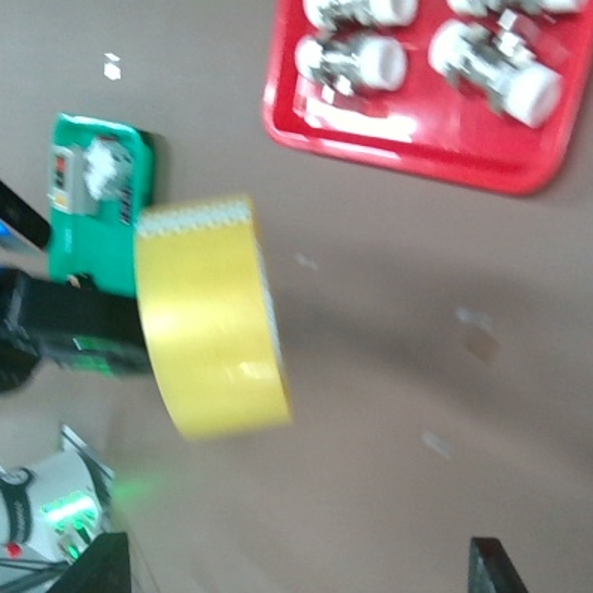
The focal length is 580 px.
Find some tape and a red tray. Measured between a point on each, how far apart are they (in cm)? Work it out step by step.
Tape: pixel (206, 306), depth: about 24.3 cm
Red tray: pixel (426, 128), depth: about 51.9 cm
Gap in the image plane: about 22.1 cm
Depth gap = 51.9 - 24.3 = 27.6 cm
Distance = sqrt(gap in the image plane^2 + depth gap^2) = sqrt(22.1^2 + 27.6^2) = 35.4 cm
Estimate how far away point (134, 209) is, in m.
0.800
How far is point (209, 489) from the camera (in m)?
0.812
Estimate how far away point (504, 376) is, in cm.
50.7
